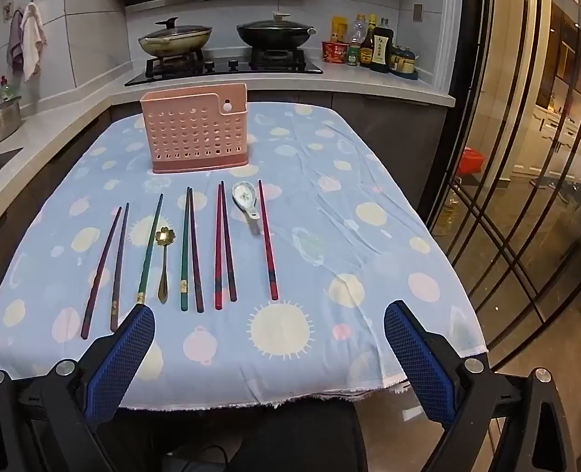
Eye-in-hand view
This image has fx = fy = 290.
Q: Quick check: how far is the surface at [433, 73] from the surface at [192, 364]? Tell me briefly.
A: The distance of the surface at [433, 73] from the surface at [192, 364] is about 134.2 cm.
Q: Is the surface at [32, 210] at a shallower depth than the surface at [111, 130]? Reply YES or NO.
A: YES
Q: distance from the surface at [111, 130] to the surface at [208, 48]? Tell me briefly.
A: Between the surface at [111, 130] and the surface at [208, 48], the distance is 86.1 cm.
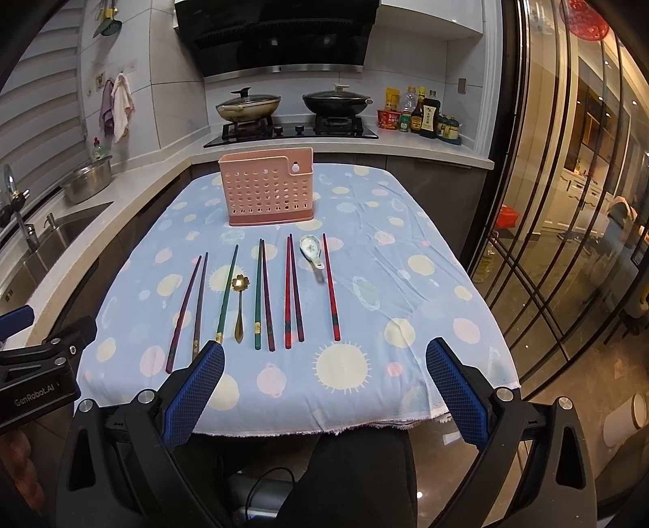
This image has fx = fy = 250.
Q: Quick check: how far is the surface at [180, 220] from the surface at [308, 386]? Tell me briefly.
A: The distance of the surface at [180, 220] from the surface at [308, 386] is about 50.0 cm.
Q: Is the surface at [474, 96] at a shallower depth than the surface at [308, 386]? Reply YES or NO.
A: NO
Q: distance from the surface at [206, 85] to the surface at [271, 332]? Tell me briefly.
A: Between the surface at [206, 85] and the surface at [271, 332], the distance is 152.2 cm.
